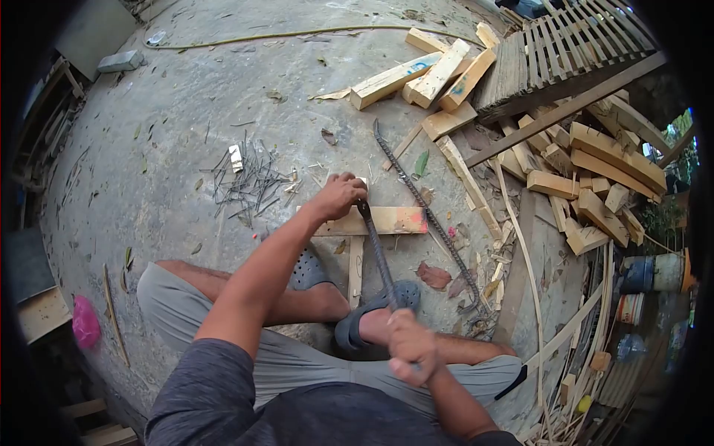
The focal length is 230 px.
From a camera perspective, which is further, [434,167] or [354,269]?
[434,167]

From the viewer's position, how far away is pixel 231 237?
623 millimetres

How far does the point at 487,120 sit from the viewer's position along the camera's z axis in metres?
0.752

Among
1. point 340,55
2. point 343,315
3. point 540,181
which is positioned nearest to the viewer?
point 343,315

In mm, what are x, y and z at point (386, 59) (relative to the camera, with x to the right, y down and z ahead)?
(125, -688, 767)

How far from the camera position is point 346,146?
0.702m

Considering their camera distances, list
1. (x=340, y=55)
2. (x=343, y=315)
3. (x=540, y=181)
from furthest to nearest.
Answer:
(x=340, y=55) → (x=540, y=181) → (x=343, y=315)

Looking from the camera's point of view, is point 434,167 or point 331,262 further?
point 434,167

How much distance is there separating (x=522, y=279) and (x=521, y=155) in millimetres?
457

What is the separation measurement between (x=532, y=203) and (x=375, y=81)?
2.398 feet

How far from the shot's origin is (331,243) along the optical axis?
0.674 metres

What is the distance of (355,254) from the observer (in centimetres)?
64.3

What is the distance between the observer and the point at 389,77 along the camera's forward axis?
669mm

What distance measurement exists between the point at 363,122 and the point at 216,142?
51.0 centimetres

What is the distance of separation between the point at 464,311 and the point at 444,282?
0.135 m

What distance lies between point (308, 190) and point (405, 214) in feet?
0.965

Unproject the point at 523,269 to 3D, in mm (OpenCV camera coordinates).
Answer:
(607, 164, 660)

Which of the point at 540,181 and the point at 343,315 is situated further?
the point at 540,181

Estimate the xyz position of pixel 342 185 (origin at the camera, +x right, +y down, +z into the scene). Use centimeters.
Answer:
(-3.2, -8.8, 51.7)

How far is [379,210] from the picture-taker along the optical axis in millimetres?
630

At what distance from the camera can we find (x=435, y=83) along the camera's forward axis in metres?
0.627

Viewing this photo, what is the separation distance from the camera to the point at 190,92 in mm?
636

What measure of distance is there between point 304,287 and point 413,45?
3.545ft
